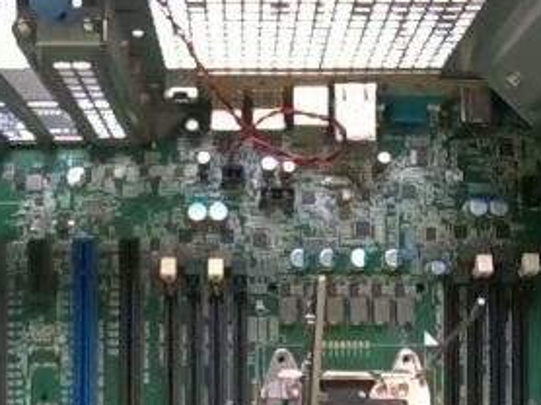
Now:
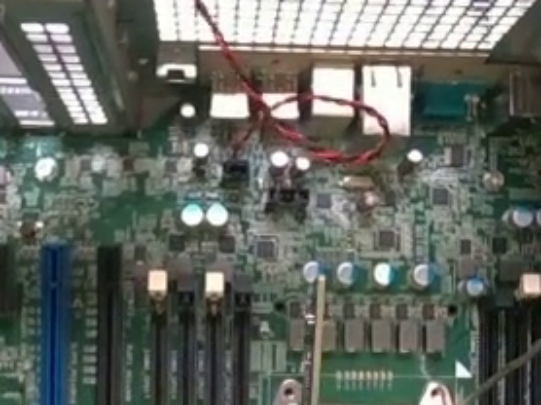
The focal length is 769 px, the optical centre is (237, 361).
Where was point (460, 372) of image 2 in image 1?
[428, 341]
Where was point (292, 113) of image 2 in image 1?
[279, 125]
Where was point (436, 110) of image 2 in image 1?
[403, 118]
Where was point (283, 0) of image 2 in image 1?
[262, 35]
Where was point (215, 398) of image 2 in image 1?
[218, 365]
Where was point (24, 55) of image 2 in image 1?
[56, 86]
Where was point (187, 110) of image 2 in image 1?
[192, 124]
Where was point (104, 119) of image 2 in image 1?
[122, 134]
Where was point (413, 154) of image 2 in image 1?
[383, 156]
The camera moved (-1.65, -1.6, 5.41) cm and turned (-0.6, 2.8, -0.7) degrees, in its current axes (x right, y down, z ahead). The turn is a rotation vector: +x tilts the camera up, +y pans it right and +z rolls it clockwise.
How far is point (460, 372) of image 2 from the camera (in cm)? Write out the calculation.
In image 1: (428, 341)
Lens distortion: small
With the camera's turn undone = (428, 341) rotated by (0.6, -2.8, 0.7) degrees = (389, 335)
Shift in x = 389 - 460 = -71 px
Pixels from centre = 389 - 237 = 152 px
Depth = (focal length * move right - pixels from centre * move ahead) / shift = (769 * (-1.65) - 152 * 5.41) / (-71) = (-1268.85 - 822.32) / (-71) = -2091.17 / (-71) = 29.5 cm
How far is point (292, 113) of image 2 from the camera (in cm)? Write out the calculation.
In image 1: (279, 125)
Lens distortion: small
With the camera's turn undone = (279, 125) rotated by (0.6, -2.8, 0.7) degrees = (244, 117)
Shift in x = 244 - 292 = -48 px
Pixels from centre = 244 - 237 = 7 px
Depth = (focal length * move right - pixels from centre * move ahead) / shift = (769 * (-1.65) - 7 * 5.41) / (-48) = (-1268.85 - 37.87) / (-48) = -1306.72 / (-48) = 27.2 cm
